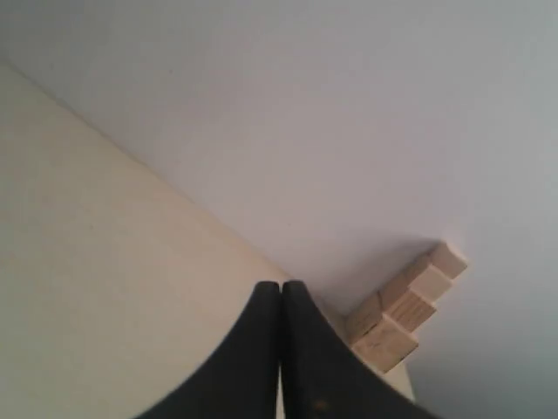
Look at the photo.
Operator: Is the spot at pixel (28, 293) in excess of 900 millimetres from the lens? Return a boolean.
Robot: False
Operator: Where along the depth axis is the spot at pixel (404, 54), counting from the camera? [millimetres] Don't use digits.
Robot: Five hundred ninety-two millimetres
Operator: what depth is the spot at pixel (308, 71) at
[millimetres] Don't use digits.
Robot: Six hundred seventeen millimetres
